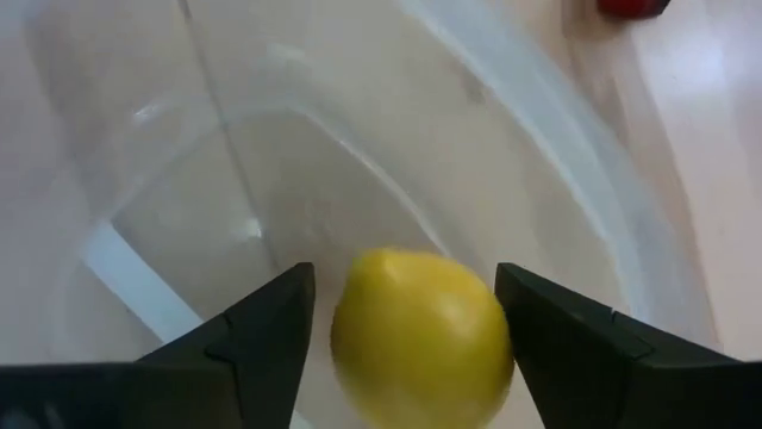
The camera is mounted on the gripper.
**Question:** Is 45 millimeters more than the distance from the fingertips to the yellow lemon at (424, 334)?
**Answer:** Yes.

